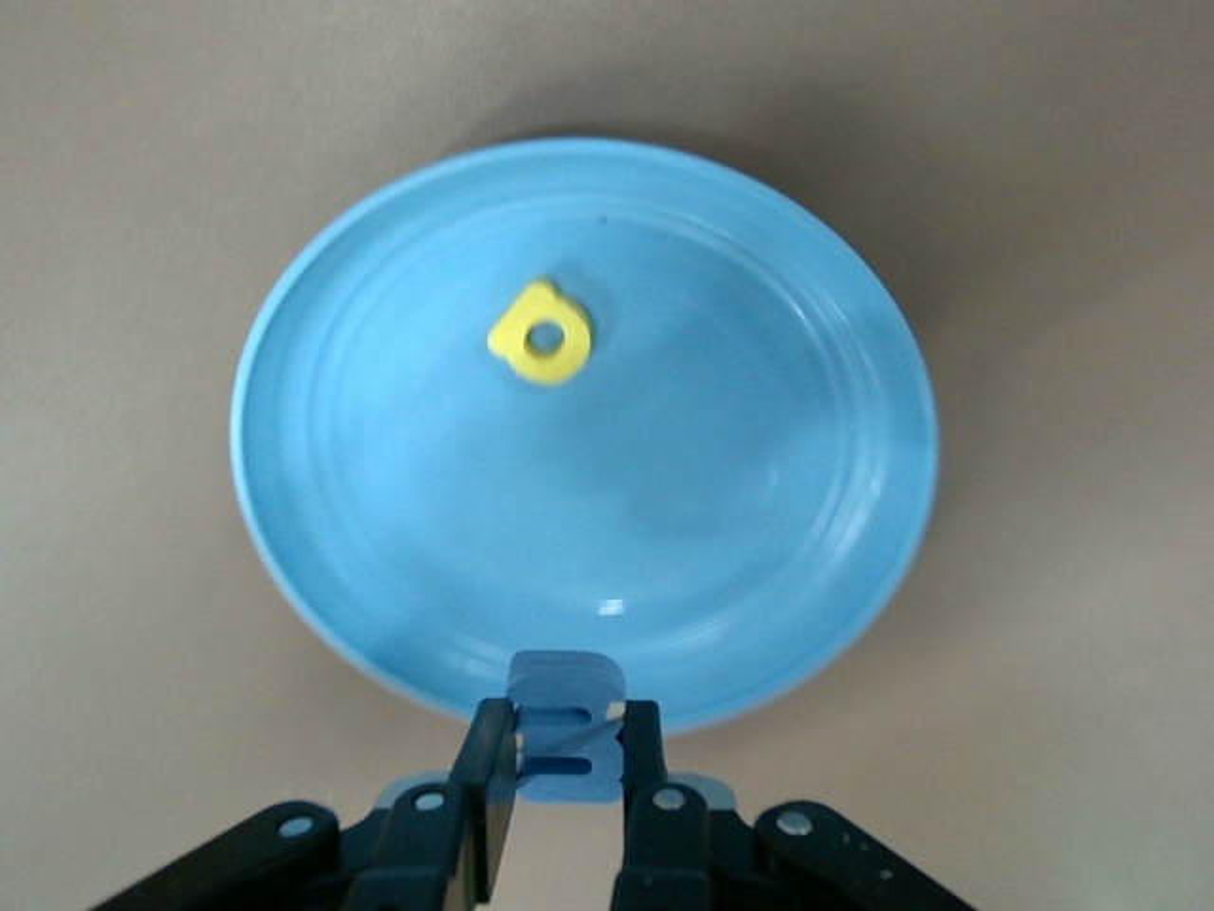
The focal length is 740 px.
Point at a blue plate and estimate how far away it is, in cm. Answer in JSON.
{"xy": [697, 511], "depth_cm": 23.0}
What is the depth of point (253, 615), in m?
0.26
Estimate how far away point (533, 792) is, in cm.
15.7
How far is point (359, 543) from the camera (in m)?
0.23
